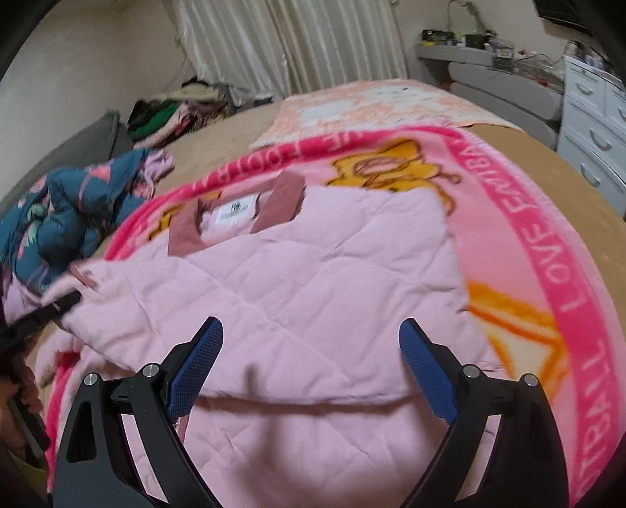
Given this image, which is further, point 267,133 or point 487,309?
point 267,133

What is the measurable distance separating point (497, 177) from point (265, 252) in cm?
35.2

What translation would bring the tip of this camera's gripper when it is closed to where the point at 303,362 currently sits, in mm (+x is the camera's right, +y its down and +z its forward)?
(-6, 31, 12)

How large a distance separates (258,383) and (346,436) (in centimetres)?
6.9

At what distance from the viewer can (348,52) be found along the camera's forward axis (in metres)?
1.691

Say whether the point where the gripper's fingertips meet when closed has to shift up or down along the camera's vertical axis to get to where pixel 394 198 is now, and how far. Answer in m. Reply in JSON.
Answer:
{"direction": "up", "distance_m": 0.095}

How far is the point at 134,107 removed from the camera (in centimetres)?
137.5

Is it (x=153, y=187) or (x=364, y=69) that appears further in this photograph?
(x=364, y=69)

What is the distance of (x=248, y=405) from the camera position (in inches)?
6.00

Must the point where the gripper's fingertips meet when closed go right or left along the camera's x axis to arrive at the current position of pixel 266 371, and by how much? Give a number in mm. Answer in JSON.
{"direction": "left", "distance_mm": 31}

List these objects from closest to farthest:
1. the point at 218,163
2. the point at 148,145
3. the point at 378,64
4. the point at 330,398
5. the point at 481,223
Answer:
the point at 330,398 → the point at 481,223 → the point at 218,163 → the point at 148,145 → the point at 378,64

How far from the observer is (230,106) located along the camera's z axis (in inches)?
77.33

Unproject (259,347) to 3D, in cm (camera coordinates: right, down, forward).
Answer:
(-3.6, 6.3, 15.6)

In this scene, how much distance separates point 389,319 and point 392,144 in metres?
0.357

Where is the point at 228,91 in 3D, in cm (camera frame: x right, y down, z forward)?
(-83.1, -166.6, 189.3)

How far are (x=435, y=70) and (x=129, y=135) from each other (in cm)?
298.6

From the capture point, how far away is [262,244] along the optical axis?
0.228 meters

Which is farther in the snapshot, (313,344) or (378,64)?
(378,64)

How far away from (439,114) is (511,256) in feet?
1.720

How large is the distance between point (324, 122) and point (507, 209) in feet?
1.894

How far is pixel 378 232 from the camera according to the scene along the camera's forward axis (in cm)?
19.8

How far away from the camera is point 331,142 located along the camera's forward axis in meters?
0.425

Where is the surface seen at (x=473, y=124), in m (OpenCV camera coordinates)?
(0.413, -0.335, 0.436)

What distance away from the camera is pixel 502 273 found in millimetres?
185

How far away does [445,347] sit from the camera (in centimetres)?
8.2

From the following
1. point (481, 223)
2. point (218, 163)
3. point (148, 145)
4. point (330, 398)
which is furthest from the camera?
point (148, 145)

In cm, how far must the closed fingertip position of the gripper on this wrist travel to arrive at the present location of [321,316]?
3.1
